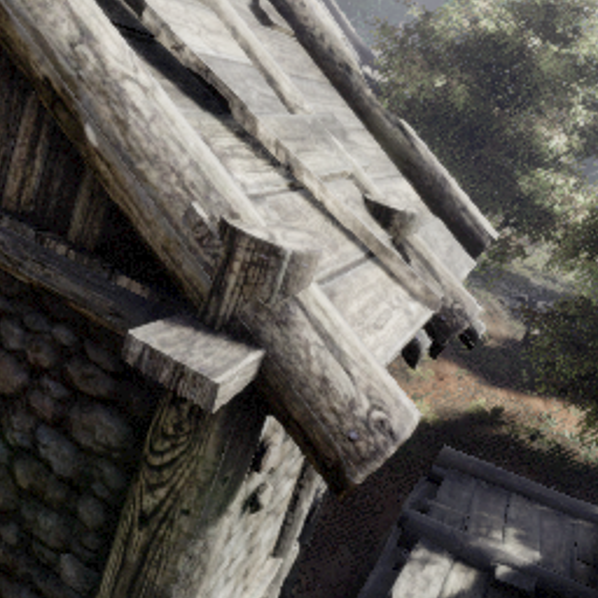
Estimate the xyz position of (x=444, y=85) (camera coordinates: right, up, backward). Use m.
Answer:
(3.37, 5.00, -17.00)

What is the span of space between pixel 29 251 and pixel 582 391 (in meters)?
10.8

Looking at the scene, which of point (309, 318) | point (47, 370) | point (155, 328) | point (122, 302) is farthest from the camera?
point (47, 370)

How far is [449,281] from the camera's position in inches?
235

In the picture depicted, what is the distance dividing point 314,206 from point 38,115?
6.08 ft

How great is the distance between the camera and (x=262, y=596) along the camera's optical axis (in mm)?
6884

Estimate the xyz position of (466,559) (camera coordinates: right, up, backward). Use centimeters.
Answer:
(182, -280, -854)

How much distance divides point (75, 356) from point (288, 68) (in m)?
3.89

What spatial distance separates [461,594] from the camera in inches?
314

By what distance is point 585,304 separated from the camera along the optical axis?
14.8 m

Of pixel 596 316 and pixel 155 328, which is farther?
pixel 596 316

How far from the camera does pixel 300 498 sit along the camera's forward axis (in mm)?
6595

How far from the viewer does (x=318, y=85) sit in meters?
7.46

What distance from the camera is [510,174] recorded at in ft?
59.7

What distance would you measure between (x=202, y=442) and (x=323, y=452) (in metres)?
0.62

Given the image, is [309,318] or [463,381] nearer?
[309,318]

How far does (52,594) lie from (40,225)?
2.12 m

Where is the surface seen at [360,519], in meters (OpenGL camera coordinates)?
(1.09, -3.87, -13.83)

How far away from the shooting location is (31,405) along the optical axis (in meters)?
4.29

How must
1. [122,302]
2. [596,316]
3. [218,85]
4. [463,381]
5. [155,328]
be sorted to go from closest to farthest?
[155,328], [122,302], [218,85], [596,316], [463,381]

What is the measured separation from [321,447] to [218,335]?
0.71 m

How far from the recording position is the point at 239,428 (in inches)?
149

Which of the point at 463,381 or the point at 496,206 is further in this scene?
the point at 463,381
